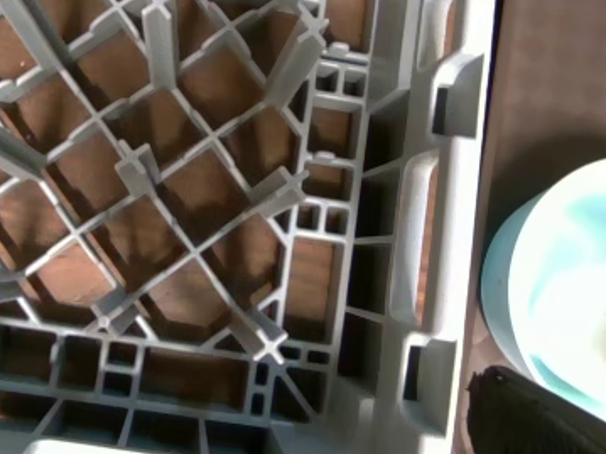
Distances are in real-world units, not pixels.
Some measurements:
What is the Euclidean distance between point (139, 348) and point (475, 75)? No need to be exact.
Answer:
176 millimeters
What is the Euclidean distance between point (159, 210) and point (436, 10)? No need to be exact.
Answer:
147 millimeters
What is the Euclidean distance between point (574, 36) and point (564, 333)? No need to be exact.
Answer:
158 millimeters
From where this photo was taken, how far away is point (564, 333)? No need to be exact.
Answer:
256 millimeters
